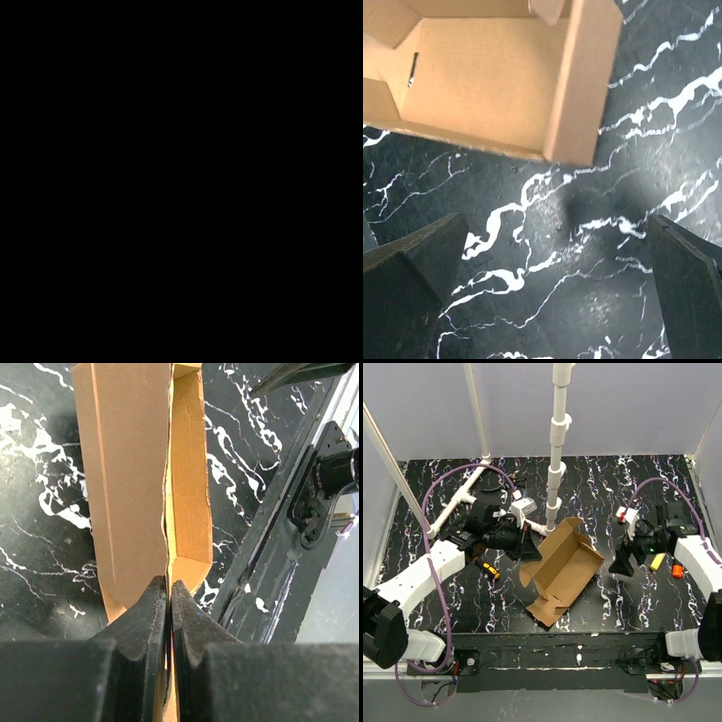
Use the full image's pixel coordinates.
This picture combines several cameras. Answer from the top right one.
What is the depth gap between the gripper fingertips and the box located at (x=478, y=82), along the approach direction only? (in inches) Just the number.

5.4

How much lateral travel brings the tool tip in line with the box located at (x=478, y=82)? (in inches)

left 2.4

